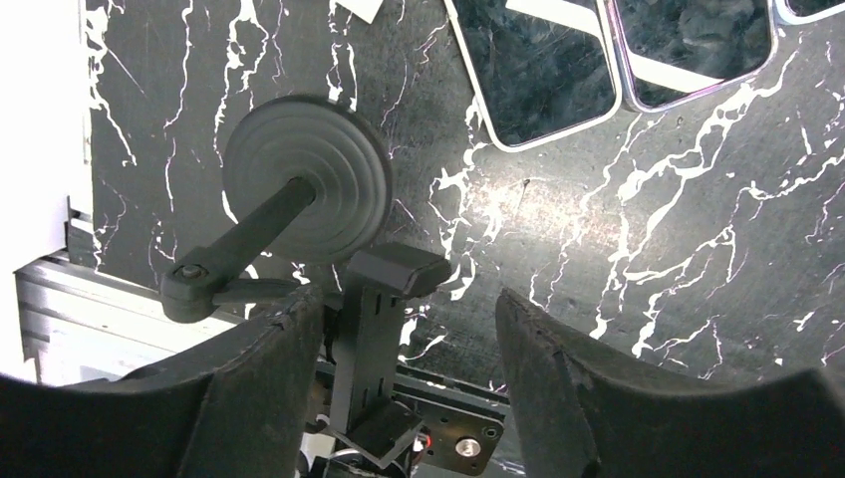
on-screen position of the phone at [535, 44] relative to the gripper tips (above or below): above
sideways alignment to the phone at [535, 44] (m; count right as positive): +0.068
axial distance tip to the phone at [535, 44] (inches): 6.0
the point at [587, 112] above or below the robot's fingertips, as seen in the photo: above
